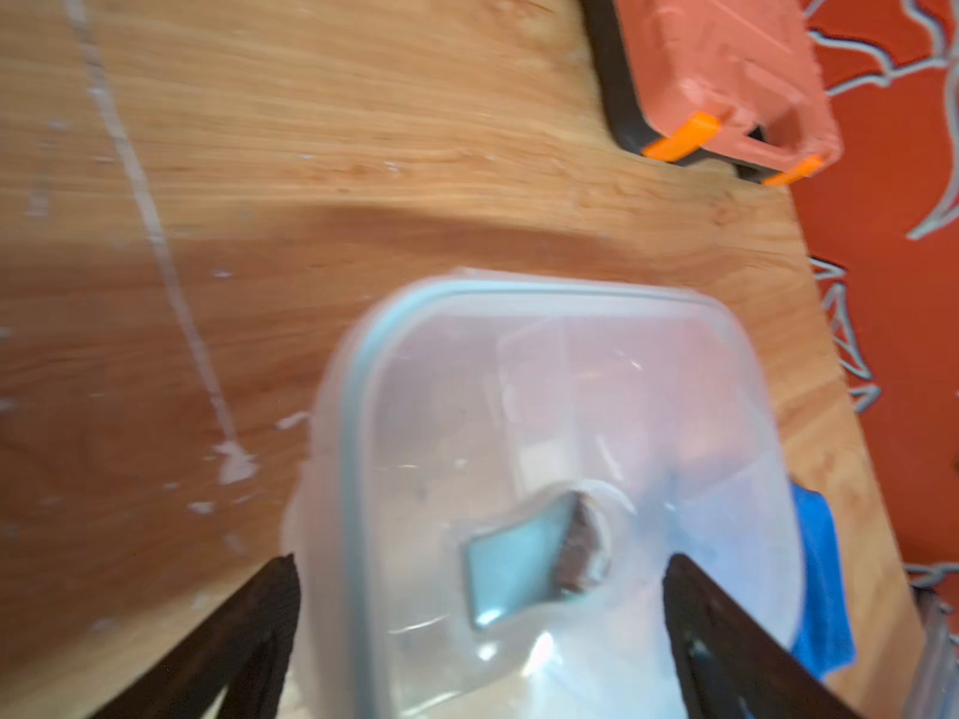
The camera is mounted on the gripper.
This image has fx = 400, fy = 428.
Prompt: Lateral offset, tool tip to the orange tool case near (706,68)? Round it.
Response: Right by 14 centimetres.

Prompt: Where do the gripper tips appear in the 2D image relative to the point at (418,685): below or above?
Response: Above.

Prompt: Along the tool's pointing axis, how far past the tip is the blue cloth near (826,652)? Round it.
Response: 8 centimetres.

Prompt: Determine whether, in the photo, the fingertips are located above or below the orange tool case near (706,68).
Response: Below.

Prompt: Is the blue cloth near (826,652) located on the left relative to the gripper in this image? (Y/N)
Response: N.

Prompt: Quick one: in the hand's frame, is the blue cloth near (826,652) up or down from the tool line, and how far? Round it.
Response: Down by 18 centimetres.

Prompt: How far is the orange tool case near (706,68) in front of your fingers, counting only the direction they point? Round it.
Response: 23 centimetres.

